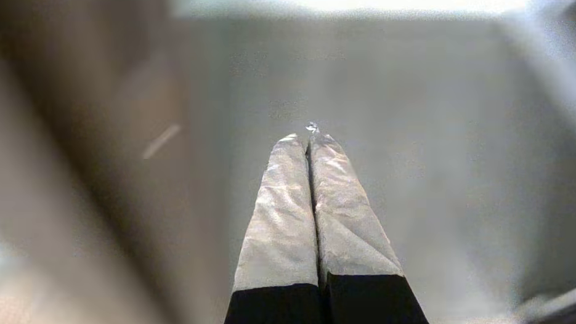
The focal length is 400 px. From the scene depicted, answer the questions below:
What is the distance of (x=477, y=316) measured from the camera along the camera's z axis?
1.232 meters

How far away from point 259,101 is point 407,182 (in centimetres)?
67.5

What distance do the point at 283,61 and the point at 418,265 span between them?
1052 mm

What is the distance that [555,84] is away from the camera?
1.637 meters

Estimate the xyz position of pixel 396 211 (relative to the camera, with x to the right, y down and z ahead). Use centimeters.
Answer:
(38.0, 17.5, 143.0)

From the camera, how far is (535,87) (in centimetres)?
174.4

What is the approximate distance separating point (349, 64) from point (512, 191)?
2.828 feet

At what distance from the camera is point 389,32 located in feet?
6.642

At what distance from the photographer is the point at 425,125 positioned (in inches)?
66.89

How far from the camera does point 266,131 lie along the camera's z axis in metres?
1.584

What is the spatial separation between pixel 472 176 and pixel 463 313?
0.550m

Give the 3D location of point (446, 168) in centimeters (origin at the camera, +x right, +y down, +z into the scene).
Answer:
(61.1, 2.5, 157.5)

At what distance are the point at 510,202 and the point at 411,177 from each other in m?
0.366

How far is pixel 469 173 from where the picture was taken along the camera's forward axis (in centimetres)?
156.9

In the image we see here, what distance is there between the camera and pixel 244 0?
1767 millimetres

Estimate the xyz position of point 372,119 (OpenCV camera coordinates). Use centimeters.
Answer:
(34.8, -17.7, 168.6)

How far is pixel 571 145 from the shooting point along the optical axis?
1571 millimetres

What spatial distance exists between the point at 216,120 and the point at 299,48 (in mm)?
594
